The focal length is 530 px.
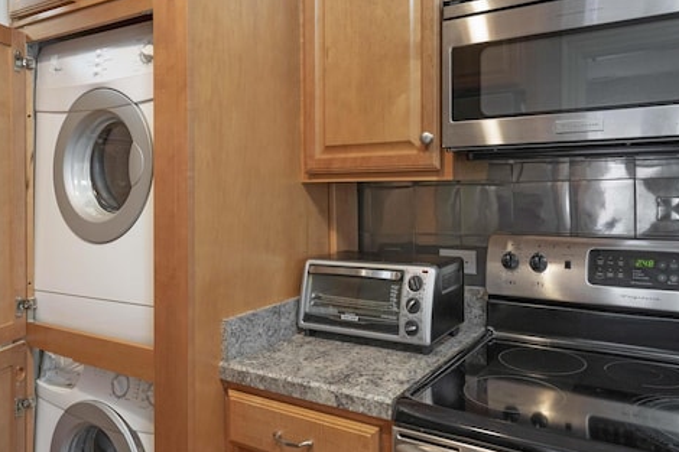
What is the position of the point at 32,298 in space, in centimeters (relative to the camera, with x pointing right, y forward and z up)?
(-97, 172, -23)

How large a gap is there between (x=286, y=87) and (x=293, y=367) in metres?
0.81

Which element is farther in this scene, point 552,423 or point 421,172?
point 421,172

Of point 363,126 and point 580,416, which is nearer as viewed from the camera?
point 580,416

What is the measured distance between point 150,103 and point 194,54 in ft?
0.73

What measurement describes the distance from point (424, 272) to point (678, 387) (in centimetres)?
64

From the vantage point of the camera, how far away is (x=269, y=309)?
1.56 meters

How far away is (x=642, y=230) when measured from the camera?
148 centimetres

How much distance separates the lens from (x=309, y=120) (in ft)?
5.37

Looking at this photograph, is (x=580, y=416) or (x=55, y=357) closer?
(x=580, y=416)

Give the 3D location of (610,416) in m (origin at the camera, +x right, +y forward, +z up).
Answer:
(0.55, 1.09, -0.38)

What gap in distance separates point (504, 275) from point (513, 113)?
1.66 feet

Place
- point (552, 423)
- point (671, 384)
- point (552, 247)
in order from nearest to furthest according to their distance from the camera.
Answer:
point (552, 423), point (671, 384), point (552, 247)

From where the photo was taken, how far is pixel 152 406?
1534mm

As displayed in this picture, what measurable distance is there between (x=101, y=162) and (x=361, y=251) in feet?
2.96

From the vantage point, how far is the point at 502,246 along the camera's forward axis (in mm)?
1596

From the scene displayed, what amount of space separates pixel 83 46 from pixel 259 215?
75 centimetres

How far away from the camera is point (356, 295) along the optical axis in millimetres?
1563

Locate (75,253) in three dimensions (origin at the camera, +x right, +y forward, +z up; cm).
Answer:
(-80, 163, -8)

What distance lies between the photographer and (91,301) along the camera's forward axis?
161 cm

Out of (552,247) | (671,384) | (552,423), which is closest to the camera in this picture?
(552,423)

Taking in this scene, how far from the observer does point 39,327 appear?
1.69 meters

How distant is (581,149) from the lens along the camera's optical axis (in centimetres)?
148
